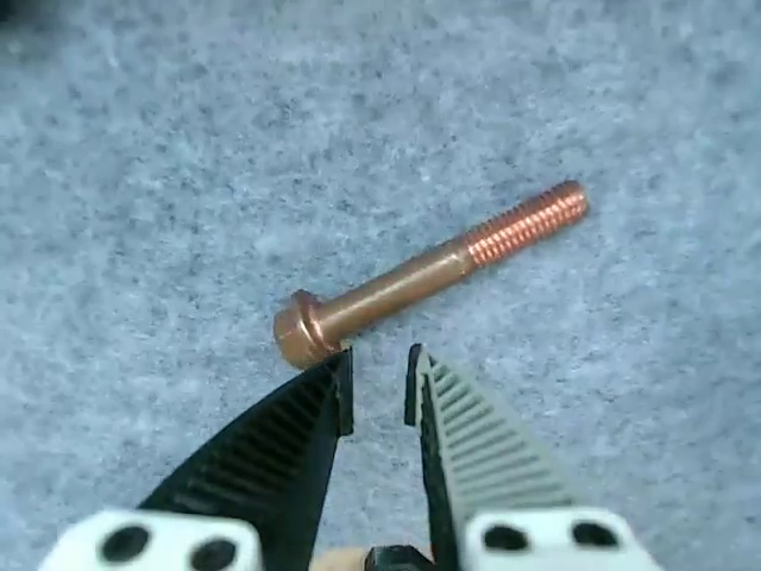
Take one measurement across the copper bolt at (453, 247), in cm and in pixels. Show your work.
Real size ~ 7.7 cm
Endpoints: (277, 343), (576, 181)
Size in pixels = sqrt((576 - 277)**2 + (343 - 181)**2) = 340 px
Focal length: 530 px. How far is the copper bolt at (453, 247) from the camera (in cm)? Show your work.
Distance from the camera = focal length * real size / size in pixels = 530 * 7.7 / 340 = 12.0 cm
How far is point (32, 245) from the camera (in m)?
0.126
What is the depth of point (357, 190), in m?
0.117
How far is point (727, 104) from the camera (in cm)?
10.7
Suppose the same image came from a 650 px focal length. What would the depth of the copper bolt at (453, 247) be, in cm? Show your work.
Distance from the camera = focal length * real size / size in pixels = 650 * 7.7 / 340 = 14.7 cm
